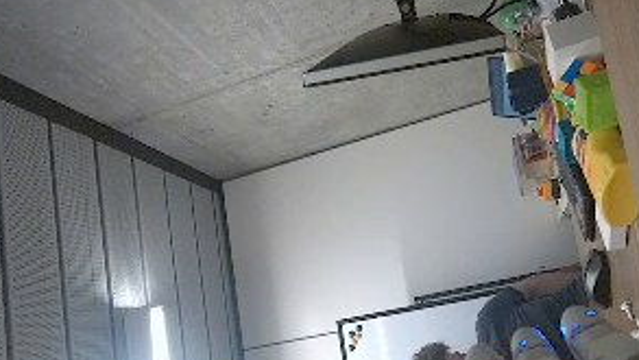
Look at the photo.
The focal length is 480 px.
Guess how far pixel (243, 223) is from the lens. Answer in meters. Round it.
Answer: 2.65 meters
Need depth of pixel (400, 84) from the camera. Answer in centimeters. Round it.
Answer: 212 centimeters
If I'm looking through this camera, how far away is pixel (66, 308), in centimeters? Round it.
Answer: 165 centimeters
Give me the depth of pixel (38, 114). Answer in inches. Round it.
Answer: 71 inches
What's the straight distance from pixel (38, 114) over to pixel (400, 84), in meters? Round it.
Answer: 1.35 meters
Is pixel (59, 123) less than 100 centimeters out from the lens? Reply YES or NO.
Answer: NO
